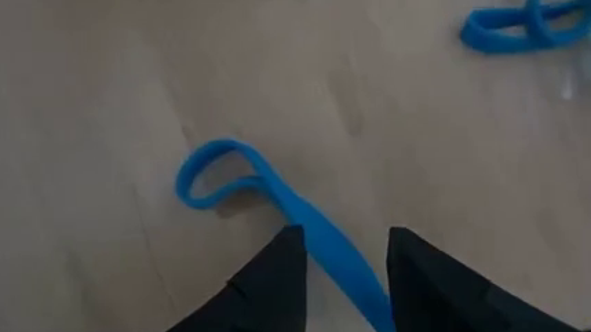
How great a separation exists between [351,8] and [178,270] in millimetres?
89

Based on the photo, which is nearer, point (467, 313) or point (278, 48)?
point (467, 313)

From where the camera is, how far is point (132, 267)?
0.122m

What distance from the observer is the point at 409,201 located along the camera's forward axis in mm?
130

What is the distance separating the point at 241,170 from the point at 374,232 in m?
0.042

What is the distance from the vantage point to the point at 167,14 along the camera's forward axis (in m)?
0.126

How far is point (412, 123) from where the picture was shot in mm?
131

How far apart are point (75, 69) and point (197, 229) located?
5.5 cm

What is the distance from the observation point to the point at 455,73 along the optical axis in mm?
133

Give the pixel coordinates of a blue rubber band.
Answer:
(321, 237)

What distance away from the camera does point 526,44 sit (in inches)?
5.16

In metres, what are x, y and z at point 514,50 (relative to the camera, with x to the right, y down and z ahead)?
(0.065, -0.034, 0.132)

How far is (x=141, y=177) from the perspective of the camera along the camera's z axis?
0.404 feet

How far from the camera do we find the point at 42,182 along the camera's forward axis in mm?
121

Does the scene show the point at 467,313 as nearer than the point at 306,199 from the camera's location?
Yes

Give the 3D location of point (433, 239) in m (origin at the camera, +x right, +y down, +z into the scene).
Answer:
(0.040, 0.021, 0.130)

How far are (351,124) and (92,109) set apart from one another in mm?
72
